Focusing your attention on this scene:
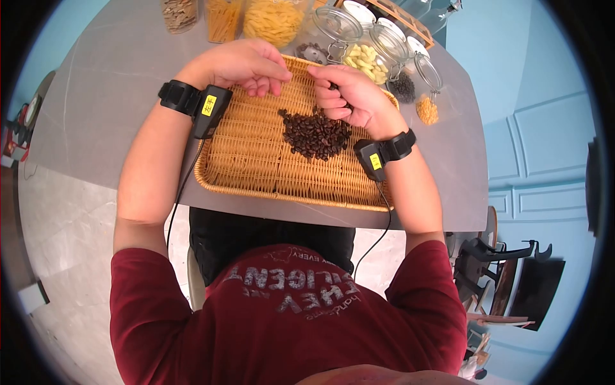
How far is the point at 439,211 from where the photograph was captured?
0.937 ft

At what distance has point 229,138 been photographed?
0.974 ft

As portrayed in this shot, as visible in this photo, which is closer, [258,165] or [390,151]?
[390,151]

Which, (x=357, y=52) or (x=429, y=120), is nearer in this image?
(x=357, y=52)

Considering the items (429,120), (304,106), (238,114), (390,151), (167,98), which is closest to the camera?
(167,98)

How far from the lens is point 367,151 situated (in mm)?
266

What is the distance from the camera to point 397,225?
1.286 feet

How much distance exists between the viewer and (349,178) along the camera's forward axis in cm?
35.9

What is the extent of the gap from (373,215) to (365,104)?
0.212m

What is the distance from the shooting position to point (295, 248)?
40.6 centimetres

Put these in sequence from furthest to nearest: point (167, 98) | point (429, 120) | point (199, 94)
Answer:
point (429, 120) > point (199, 94) > point (167, 98)

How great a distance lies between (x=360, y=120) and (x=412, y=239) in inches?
9.66

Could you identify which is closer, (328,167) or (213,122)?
(213,122)

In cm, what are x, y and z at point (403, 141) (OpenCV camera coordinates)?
(15.0, -6.7, 25.4)

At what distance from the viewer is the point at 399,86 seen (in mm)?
391

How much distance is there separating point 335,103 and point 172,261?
113.5cm

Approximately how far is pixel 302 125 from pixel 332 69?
4.45 inches

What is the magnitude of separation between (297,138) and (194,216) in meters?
0.355

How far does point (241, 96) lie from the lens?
305 millimetres

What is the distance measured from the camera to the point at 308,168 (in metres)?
0.335

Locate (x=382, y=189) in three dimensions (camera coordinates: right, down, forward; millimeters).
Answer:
(165, 4, 374)

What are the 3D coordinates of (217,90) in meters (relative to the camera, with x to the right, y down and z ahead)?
(-0.097, -0.113, 0.196)

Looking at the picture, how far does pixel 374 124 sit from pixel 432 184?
5.56 inches
